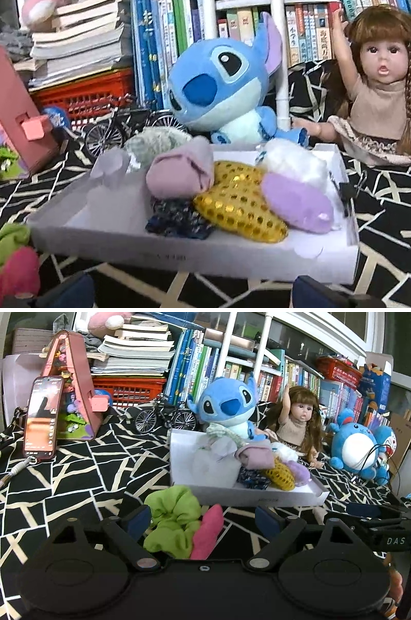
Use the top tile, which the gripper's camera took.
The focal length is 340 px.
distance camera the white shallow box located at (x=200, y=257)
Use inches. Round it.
about 10 in
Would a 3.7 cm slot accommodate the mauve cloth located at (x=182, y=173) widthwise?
no
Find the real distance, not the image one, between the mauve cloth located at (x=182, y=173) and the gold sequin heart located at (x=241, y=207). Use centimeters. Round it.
about 6 cm
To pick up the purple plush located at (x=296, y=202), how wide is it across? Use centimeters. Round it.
about 4 cm
